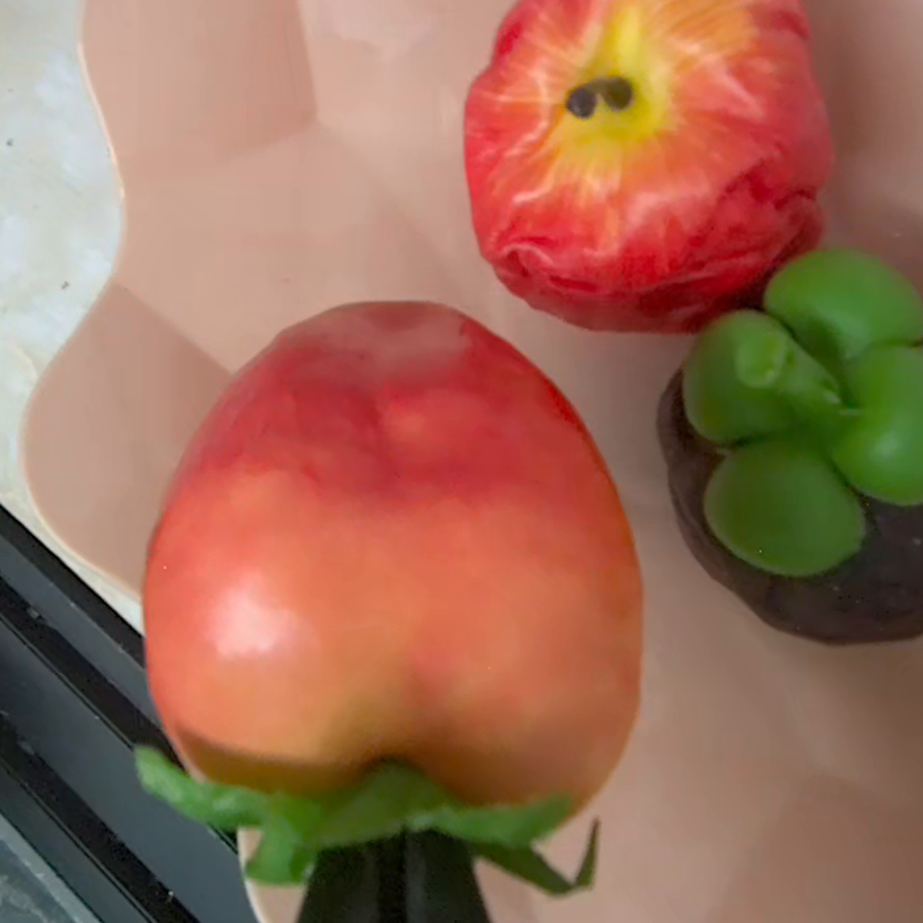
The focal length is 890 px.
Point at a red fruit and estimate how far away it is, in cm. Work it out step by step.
Pixel: (641, 116)
Edge pixels: (465, 155), (821, 106)
Size in pixels = sqrt((821 - 465)^2 + (155 - 106)^2) = 359 px
Physical size ≈ 5.8 cm
Depth = focal length * physical size / size in pixels = 890 * 5.8 / 359 = 14.4 cm
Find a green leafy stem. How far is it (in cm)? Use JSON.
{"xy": [395, 802], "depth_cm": 8.2}
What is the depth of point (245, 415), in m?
0.100
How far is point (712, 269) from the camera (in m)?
0.149
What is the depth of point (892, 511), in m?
0.133
